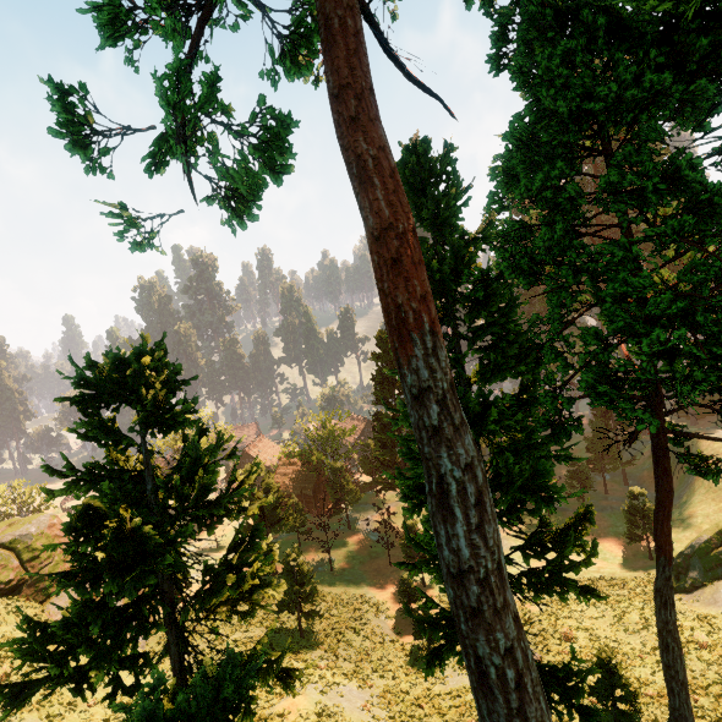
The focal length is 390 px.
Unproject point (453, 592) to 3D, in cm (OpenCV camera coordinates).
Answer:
(184, 466, 771)

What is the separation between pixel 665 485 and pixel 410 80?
18.7m

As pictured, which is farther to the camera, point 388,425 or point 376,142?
point 388,425

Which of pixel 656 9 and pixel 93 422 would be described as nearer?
pixel 656 9

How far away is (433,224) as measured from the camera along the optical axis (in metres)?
14.8

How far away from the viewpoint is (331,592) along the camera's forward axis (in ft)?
111

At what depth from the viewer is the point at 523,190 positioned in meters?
13.0

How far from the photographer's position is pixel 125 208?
14475 mm

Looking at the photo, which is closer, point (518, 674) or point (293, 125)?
point (518, 674)

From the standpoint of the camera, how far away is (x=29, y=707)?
58.9ft

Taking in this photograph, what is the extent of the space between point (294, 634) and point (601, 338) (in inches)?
1060

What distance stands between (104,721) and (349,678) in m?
12.7

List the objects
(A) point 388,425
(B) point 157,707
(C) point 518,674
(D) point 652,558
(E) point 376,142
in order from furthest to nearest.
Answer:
(A) point 388,425, (D) point 652,558, (E) point 376,142, (C) point 518,674, (B) point 157,707

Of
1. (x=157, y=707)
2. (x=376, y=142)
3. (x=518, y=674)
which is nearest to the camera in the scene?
(x=157, y=707)

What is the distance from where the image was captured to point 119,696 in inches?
834

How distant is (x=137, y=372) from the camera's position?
12701 mm

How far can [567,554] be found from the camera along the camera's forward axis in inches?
570

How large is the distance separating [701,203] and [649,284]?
3088mm

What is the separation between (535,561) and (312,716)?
25.6 m

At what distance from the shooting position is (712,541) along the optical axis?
2463 centimetres

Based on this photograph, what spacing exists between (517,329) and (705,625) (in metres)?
21.7

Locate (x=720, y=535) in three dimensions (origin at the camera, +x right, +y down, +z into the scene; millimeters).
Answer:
(22771, 11114, 24676)

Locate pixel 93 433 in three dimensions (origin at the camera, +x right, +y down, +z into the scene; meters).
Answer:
(-9.09, 2.50, 13.16)
